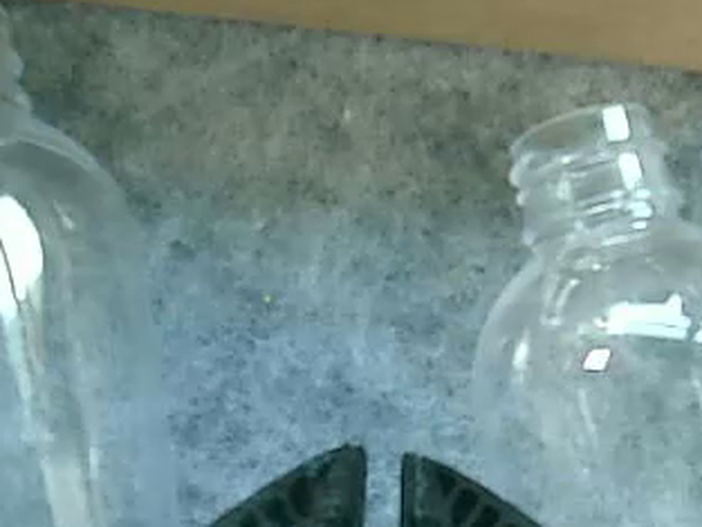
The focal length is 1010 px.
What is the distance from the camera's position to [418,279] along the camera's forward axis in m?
0.141

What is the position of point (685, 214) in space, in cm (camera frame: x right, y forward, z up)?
(4.8, 14.2, 0.7)

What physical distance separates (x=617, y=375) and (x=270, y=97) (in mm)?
63

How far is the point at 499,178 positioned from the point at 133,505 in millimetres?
67

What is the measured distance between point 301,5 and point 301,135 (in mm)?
18

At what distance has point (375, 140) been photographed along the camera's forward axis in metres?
0.145

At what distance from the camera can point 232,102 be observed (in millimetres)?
148

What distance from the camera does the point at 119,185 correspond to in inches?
5.75

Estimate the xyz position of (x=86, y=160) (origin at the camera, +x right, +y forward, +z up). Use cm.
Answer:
(-3.7, 14.7, 1.4)

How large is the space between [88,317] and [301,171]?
0.115ft

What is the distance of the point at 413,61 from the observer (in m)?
0.147

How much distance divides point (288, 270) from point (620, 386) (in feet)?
0.161

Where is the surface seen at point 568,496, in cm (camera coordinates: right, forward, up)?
(3.0, 13.5, -3.2)

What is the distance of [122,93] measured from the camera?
148 millimetres

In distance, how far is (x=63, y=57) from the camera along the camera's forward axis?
0.150 metres

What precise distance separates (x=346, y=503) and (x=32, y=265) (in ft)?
0.190

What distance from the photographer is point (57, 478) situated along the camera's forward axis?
13.8 centimetres

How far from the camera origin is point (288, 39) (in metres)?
0.149
